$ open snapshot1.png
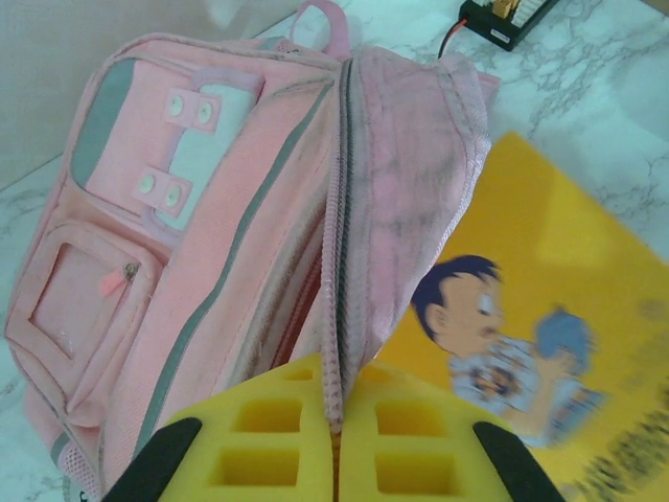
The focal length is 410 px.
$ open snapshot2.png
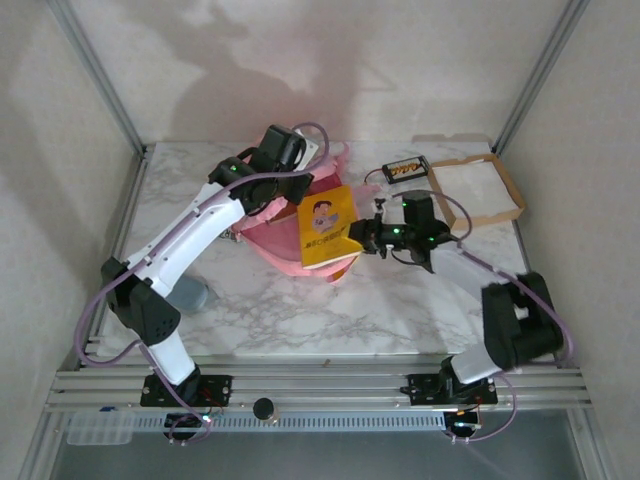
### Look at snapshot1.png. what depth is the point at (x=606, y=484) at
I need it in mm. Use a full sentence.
Relative to the camera, the point at (x=606, y=484) sits at a depth of 176 millimetres.

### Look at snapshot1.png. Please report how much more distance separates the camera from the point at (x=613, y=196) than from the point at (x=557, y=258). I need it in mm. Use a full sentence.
The additional distance from the camera to the point at (x=613, y=196), beyond the point at (x=557, y=258), is 157 millimetres.

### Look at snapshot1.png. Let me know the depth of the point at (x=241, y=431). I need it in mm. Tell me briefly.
The point at (x=241, y=431) is at a depth of 65 millimetres.

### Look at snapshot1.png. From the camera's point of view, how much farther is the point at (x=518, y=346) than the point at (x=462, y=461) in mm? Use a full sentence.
The depth gap between the point at (x=462, y=461) and the farther point at (x=518, y=346) is 146 millimetres.

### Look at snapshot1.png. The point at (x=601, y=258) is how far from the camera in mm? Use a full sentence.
The point at (x=601, y=258) has a depth from the camera of 189 millimetres.

